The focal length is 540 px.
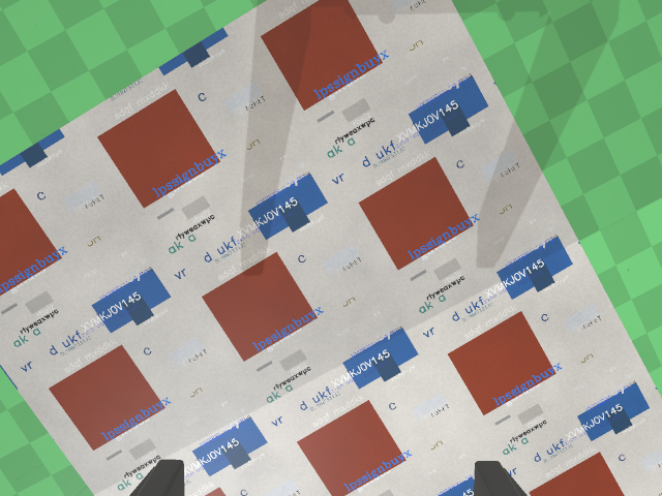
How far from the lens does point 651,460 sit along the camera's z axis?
217mm

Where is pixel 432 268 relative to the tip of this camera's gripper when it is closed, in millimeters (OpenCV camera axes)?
(39, -55, 65)

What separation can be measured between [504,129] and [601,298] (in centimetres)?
7.5

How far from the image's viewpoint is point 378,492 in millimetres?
214

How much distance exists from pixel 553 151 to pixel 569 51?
0.036 m

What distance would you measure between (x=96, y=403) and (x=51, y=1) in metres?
0.145

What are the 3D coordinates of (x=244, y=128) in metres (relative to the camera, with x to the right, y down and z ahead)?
(-0.031, -0.043, 0.193)

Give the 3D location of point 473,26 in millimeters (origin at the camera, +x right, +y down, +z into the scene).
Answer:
(50, -79, 191)

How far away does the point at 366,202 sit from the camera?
0.198 meters

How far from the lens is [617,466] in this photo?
21.7 centimetres

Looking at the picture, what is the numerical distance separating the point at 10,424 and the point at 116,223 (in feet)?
0.288

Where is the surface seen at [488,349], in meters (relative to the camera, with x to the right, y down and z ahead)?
(0.061, 0.039, 0.208)

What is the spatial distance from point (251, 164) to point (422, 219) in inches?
2.59

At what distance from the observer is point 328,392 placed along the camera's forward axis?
20.7 centimetres

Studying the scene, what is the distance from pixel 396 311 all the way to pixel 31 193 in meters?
0.139

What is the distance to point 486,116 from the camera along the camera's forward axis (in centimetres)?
19.5

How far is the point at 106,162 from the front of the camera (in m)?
0.192

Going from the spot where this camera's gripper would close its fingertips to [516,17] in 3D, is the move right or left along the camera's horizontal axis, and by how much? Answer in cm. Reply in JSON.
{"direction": "right", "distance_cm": 6.6}

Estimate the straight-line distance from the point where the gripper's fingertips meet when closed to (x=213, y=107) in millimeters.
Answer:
132

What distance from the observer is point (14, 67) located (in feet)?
0.613

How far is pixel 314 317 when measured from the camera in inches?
8.00
